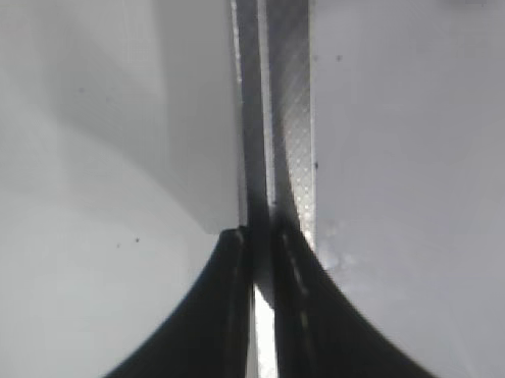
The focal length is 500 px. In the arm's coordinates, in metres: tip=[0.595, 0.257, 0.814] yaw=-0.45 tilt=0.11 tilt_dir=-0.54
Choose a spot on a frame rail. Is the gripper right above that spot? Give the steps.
Frame rail: pixel (284, 72)
Spot straight below the gripper: (260, 265)
Error right in the picture: about 0.004 m
Error up in the picture: about 0.049 m
Picture right, in the arm's axes = (cos(yaw), sin(yaw)) = (cos(-0.45), sin(-0.45)) = (0.900, -0.435)
Picture up, in the arm's axes = (-sin(yaw), cos(yaw)) = (0.435, 0.900)
Move = error right * picture right + error up * picture up = 0.004 * (0.900, -0.435) + 0.049 * (0.435, 0.900) = (0.025, 0.042) m
Goal = tip + move = (0.595, 0.257) + (0.025, 0.042) = (0.620, 0.299) m
Length of the move = sqrt(0.025^2 + 0.042^2) = 0.049 m
Lined up (within 0.02 m)? 0.049 >= 0.02, so no
